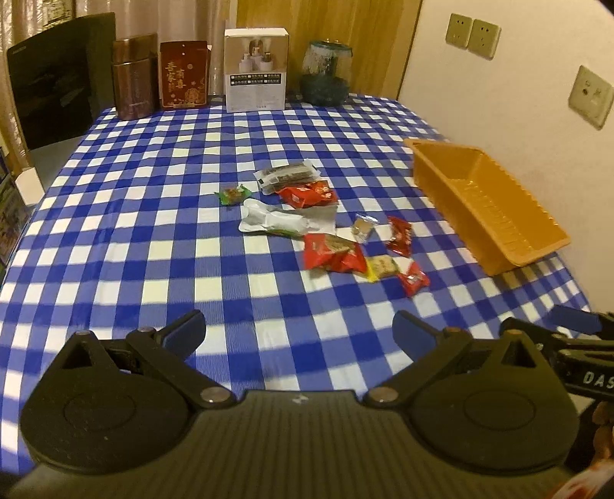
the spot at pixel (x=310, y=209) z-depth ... 322 mm.
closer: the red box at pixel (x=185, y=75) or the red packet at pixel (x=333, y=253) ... The red packet.
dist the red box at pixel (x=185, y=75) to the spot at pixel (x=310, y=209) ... 456 mm.
